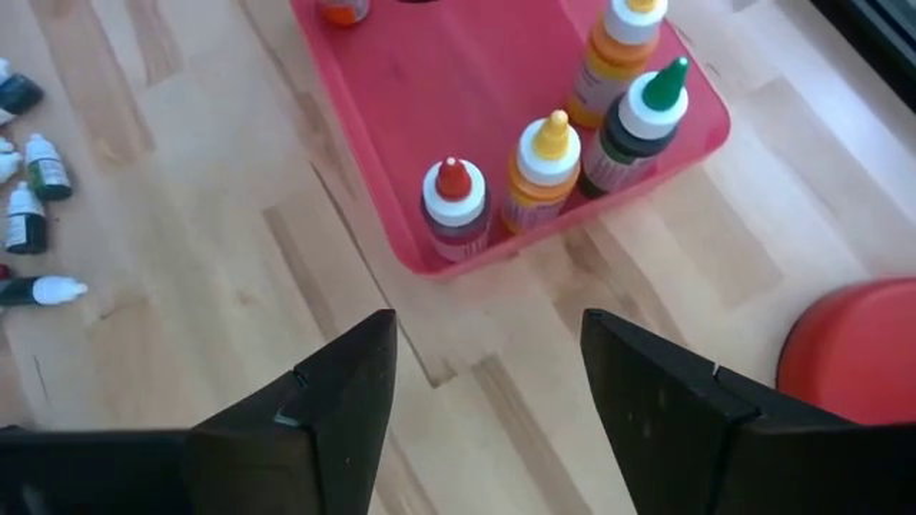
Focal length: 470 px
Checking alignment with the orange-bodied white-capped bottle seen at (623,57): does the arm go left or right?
right

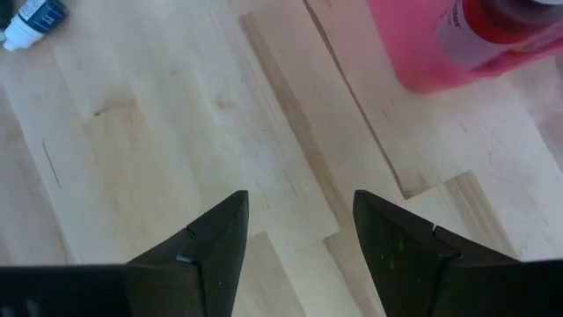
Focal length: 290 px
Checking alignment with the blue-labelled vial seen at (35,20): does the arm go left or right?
left

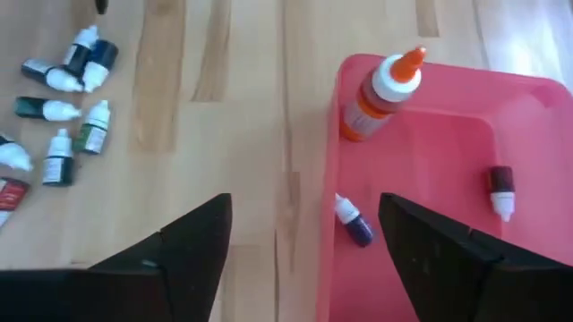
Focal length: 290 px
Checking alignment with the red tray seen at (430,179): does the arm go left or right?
right

